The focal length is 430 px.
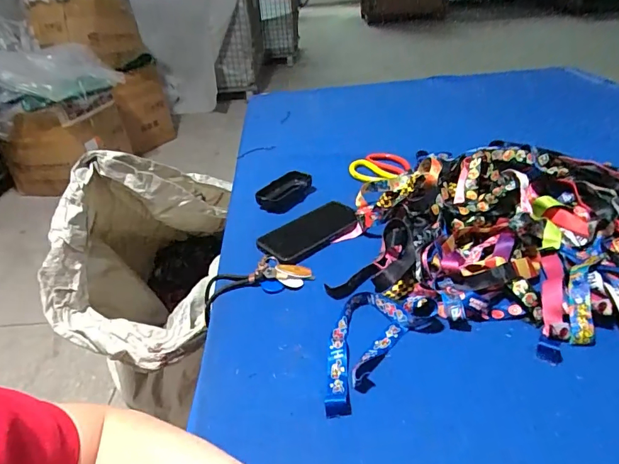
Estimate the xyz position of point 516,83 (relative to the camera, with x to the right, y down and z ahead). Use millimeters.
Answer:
(629, -453, 1307)

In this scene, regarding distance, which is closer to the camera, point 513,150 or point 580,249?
point 580,249

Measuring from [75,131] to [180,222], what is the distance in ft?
5.167

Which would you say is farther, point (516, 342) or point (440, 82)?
point (440, 82)

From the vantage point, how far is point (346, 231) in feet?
2.127

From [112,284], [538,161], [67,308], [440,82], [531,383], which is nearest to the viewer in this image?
[531,383]

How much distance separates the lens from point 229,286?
0.561m

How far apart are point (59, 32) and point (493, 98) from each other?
6.714 ft

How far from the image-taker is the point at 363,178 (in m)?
0.798

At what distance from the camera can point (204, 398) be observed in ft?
1.413

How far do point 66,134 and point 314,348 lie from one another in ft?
7.733

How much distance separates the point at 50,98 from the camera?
1977mm

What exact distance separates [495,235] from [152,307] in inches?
36.51

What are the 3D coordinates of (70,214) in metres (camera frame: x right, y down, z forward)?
(-0.469, -0.034, 0.843)

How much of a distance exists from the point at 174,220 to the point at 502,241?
763 millimetres

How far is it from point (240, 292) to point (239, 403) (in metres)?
0.163

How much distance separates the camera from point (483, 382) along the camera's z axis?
0.426m

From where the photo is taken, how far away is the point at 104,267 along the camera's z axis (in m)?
1.060

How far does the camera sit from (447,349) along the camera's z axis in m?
0.461

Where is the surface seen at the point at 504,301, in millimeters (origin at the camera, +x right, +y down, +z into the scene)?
(227, 81, 501)

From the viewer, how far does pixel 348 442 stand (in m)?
0.378

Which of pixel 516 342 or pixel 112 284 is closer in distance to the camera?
pixel 516 342

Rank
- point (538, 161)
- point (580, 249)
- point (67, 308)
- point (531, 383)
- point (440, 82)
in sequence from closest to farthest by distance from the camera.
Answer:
point (531, 383) < point (580, 249) < point (538, 161) < point (67, 308) < point (440, 82)
